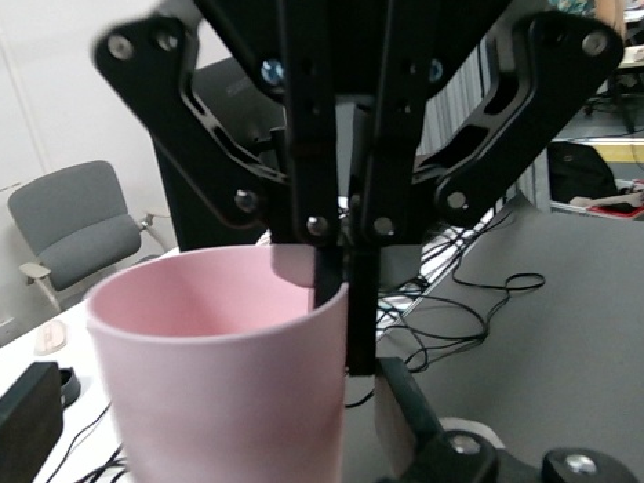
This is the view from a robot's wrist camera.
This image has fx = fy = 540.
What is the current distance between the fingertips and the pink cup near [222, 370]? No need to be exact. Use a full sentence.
The pink cup near [222, 370] lies roughly 55 millimeters from the fingertips.

